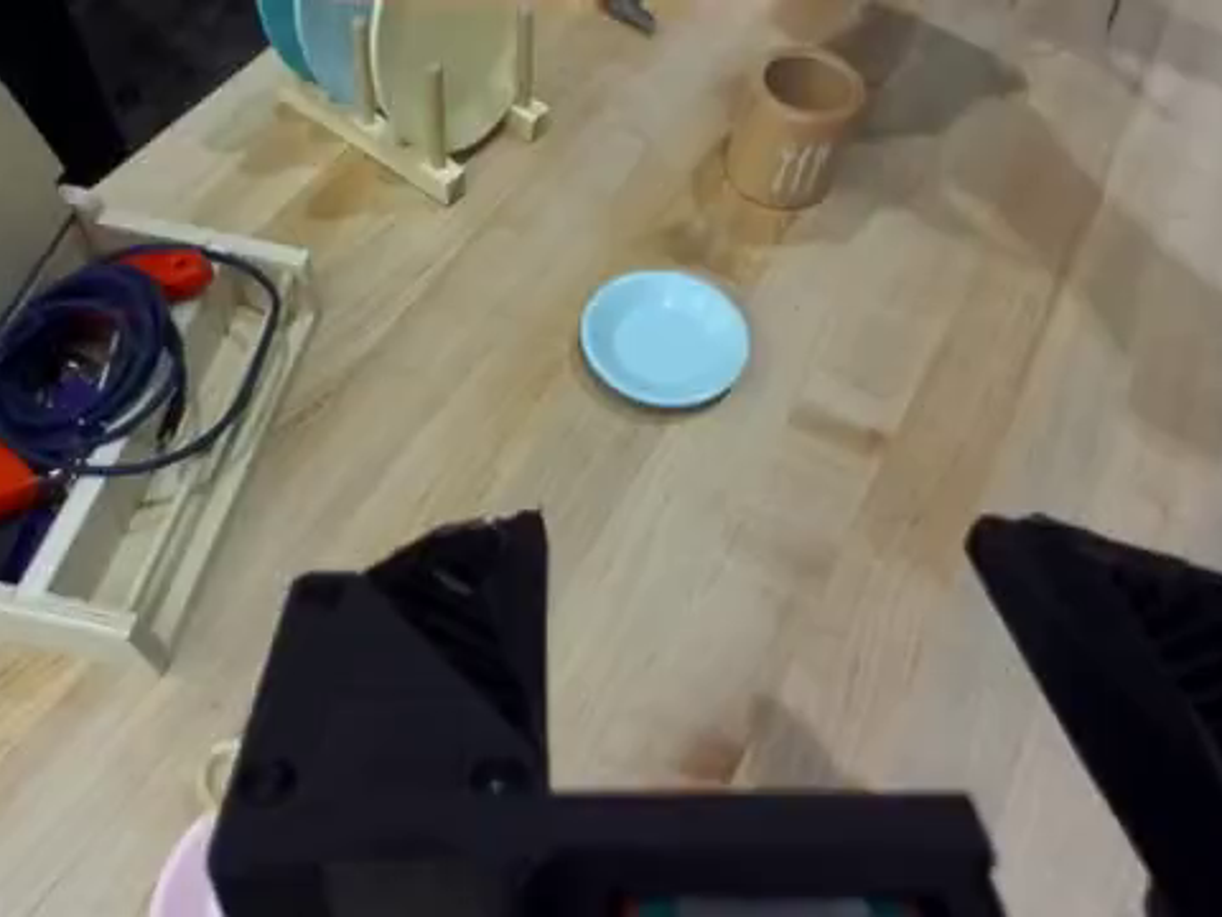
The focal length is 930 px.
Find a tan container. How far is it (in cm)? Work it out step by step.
Position in the image: (808, 92)
Endpoints: (745, 107), (834, 145)
Size in pixels = √((834 - 745)² + (145 - 107)²) = 97 px
True size ≈ 4.9 cm
Depth = focal length × true size / size in pixels = 930 × 4.9 / 97 = 47.0 cm
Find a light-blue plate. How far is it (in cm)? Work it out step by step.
Position in the image: (663, 322)
Endpoints: (581, 338), (747, 338)
Size in pixels = 747 - 581 = 166 px
True size ≈ 7.8 cm
Depth = focal length × true size / size in pixels = 930 × 7.8 / 166 = 43.7 cm
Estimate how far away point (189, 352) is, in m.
0.388
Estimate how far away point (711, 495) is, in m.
0.404
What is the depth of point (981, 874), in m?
0.087
